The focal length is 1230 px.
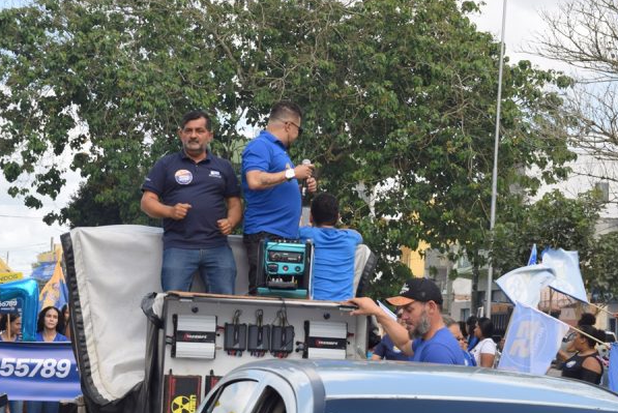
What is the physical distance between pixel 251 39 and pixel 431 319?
24661mm

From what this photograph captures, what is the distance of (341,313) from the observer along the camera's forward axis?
300 inches

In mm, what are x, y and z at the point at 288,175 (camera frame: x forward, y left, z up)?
(8226, 138, 207)

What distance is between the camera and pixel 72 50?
30.6m

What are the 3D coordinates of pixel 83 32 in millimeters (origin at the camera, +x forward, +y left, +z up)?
(30606, 5611, 4325)

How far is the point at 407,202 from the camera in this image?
3107cm

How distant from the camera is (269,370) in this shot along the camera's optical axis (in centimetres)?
479

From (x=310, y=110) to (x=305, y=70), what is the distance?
96 cm

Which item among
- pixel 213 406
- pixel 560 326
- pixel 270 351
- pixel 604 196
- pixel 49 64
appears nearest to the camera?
pixel 213 406

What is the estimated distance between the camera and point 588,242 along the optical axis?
26653mm

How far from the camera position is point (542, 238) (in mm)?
27277

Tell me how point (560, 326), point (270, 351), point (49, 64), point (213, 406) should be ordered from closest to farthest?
point (213, 406), point (270, 351), point (560, 326), point (49, 64)

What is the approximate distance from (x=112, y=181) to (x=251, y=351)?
25.0 meters

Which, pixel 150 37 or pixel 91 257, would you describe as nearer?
pixel 91 257

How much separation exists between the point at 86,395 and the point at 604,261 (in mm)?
20120

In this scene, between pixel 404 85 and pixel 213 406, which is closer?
pixel 213 406

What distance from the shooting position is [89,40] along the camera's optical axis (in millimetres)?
30266

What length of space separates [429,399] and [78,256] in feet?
13.7

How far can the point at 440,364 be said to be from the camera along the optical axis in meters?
4.98

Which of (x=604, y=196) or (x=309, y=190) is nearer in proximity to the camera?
(x=309, y=190)

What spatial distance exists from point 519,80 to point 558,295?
5841mm

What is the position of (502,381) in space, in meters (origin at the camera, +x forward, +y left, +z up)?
(4.59, -0.72, -0.65)

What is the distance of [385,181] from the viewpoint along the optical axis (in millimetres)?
31546
